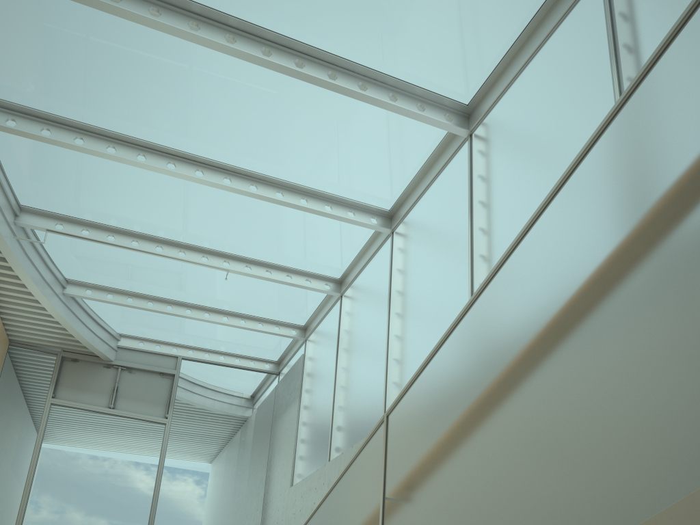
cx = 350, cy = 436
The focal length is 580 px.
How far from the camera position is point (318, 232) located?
24.8 feet

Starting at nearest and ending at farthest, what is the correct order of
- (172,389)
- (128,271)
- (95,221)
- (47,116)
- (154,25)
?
(154,25) → (47,116) → (95,221) → (128,271) → (172,389)

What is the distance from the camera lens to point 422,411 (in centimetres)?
209

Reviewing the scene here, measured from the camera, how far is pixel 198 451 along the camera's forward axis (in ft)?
35.0

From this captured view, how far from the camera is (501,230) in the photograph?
4825 mm

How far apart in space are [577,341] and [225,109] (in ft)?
18.1

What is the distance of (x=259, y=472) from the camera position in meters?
11.0

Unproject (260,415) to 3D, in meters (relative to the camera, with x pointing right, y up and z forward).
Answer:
(-1.74, 0.41, 11.34)

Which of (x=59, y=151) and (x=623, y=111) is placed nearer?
(x=623, y=111)

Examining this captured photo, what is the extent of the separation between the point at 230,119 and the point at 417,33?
201 cm

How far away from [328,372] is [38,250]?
14.0ft

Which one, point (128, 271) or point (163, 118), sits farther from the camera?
point (128, 271)

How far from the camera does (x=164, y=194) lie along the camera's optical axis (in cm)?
690

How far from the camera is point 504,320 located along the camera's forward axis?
171 cm

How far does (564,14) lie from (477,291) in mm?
4056

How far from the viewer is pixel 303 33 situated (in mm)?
4907

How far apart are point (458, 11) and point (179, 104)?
8.89 feet

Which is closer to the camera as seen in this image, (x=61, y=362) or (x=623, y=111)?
(x=623, y=111)

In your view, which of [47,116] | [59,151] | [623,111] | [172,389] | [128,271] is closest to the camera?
[623,111]

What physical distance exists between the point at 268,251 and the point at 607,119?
7030mm

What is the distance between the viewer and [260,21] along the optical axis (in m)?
4.81

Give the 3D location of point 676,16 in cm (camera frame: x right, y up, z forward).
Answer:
(193, 248, 343)

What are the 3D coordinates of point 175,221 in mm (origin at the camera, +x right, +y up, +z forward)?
(-2225, 2733, 7399)
